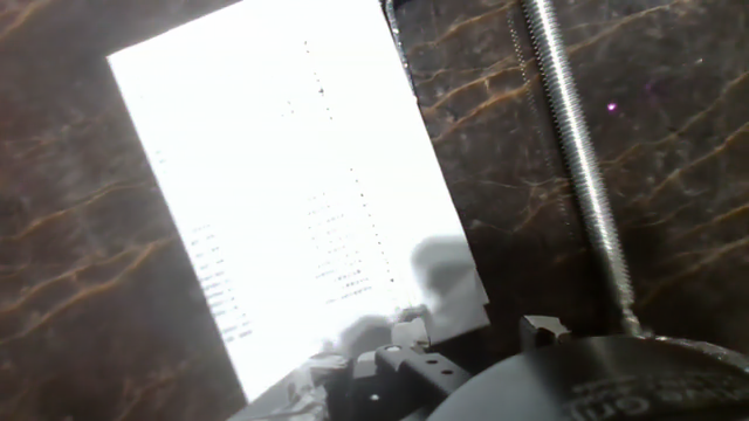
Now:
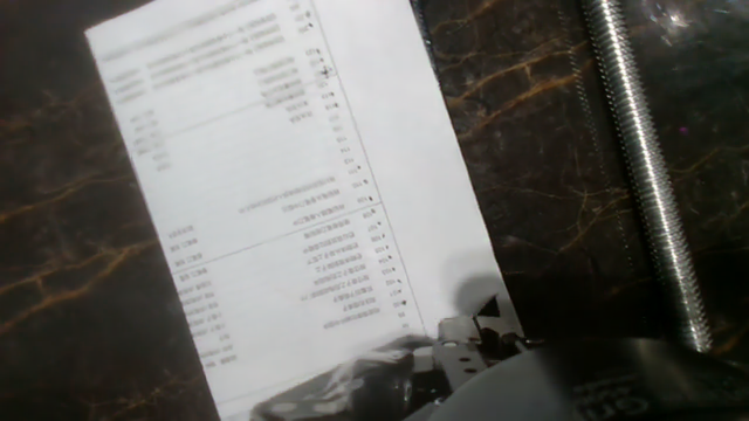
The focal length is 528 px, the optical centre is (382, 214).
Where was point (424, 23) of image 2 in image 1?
[401, 48]
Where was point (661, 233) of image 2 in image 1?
[593, 213]
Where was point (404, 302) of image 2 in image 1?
[392, 279]
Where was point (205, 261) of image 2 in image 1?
[222, 253]
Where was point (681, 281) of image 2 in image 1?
[610, 251]
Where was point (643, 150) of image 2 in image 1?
[578, 148]
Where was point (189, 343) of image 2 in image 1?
[210, 321]
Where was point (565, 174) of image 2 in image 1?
[519, 169]
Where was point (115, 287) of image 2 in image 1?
[143, 277]
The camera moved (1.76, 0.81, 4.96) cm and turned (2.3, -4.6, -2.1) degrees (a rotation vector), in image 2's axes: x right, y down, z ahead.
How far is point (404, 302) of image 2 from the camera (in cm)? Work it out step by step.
Match in image 1: (392, 279)
Lens distortion: small
Without the rotation = (392, 279) rotated by (-2.3, 4.6, 2.1) degrees = (432, 302)
Shift in x = 432 - 404 = 28 px
Pixels from centre = 432 - 382 = 50 px
Depth = (focal length * move right - pixels from centre * move ahead) / shift = (528 * 1.76 - 50 * 4.96) / 28 = (929.28 - 248) / 28 = 681.28 / 28 = 24.3 cm
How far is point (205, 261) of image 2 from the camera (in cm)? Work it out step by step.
Match in image 1: (222, 253)
Lens distortion: small
Without the rotation = (222, 253) rotated by (-2.3, 4.6, 2.1) degrees = (265, 268)
Shift in x = 265 - 205 = 60 px
Pixels from centre = 265 - 382 = -117 px
Depth = (focal length * move right - pixels from centre * move ahead) / shift = (528 * 1.76 - (-117) * 4.96) / 60 = (929.28 - (-580.32)) / 60 = 1509.6 / 60 = 25.2 cm
